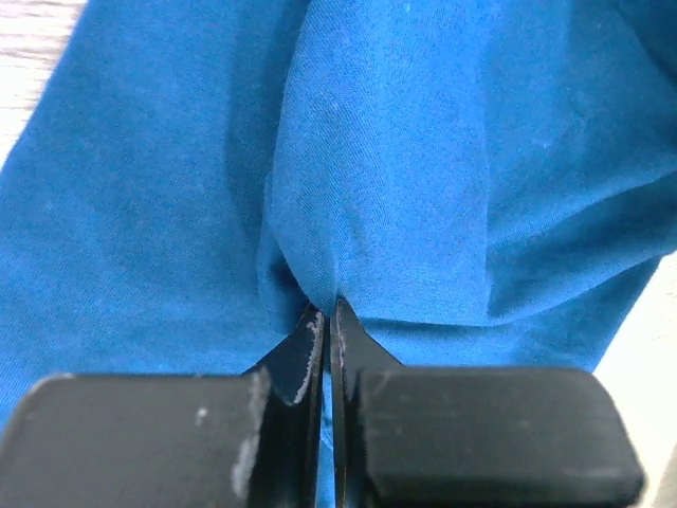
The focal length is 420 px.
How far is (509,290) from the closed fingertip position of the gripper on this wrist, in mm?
82

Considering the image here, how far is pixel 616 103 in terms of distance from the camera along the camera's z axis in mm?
173

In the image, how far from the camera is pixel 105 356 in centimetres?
13.2

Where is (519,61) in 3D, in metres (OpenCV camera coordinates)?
(0.067, -0.073, 0.154)

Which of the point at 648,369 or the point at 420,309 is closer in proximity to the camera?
the point at 420,309

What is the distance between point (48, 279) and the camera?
11.8 cm

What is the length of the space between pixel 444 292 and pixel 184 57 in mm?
117

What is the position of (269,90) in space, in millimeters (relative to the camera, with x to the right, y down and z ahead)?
(-21, -50, 126)

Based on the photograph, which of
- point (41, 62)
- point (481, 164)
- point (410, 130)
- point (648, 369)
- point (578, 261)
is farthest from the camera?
point (648, 369)

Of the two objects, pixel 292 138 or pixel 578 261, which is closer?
pixel 292 138

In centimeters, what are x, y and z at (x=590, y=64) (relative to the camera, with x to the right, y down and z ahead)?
(10.2, -7.8, 16.6)

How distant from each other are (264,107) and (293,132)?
0.017m

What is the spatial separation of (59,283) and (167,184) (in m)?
0.042

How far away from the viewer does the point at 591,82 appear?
169 millimetres

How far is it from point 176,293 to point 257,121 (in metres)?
0.061

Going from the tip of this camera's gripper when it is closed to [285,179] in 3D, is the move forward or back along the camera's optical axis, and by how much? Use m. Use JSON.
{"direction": "back", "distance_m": 0.028}

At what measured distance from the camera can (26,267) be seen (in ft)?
0.377

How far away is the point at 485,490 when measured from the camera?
29 millimetres

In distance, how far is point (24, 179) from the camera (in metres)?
0.108

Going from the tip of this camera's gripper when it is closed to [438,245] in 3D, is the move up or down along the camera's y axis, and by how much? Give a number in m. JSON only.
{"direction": "up", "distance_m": 0.022}

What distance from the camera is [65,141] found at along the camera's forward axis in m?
0.109

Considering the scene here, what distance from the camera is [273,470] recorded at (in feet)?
0.133

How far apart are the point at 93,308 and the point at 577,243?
0.192 metres

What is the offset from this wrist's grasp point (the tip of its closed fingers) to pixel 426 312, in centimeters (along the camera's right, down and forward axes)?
(3.7, 0.4, 1.1)

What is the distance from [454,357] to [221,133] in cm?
13.3

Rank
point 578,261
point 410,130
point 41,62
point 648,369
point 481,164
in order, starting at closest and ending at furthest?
point 41,62 < point 410,130 < point 481,164 < point 578,261 < point 648,369

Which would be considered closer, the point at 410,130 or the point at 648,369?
the point at 410,130
